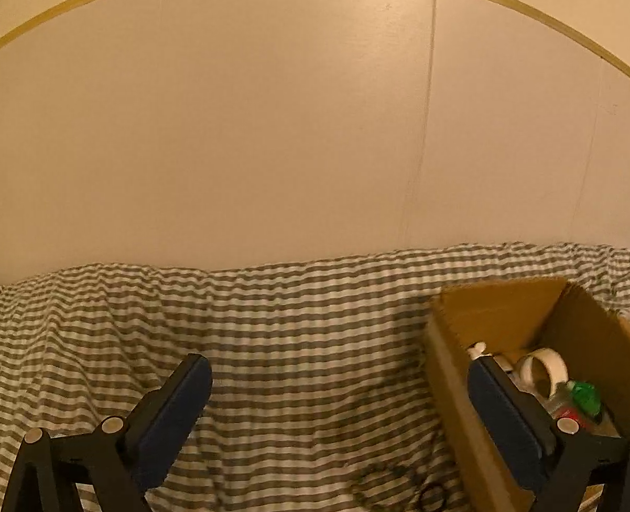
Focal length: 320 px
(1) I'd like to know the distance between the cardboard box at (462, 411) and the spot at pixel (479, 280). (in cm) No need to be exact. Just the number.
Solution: 23
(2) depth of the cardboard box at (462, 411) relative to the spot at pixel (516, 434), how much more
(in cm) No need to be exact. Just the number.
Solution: 20
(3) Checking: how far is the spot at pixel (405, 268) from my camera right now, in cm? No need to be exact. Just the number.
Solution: 45
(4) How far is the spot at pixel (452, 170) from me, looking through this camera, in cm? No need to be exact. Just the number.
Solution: 46
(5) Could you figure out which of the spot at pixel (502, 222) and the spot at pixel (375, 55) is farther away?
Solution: spot at pixel (502, 222)
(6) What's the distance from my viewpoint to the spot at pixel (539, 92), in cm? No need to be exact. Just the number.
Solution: 40
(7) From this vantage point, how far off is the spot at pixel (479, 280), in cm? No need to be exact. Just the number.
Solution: 44
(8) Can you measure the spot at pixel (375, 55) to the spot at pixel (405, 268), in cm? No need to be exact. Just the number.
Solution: 31
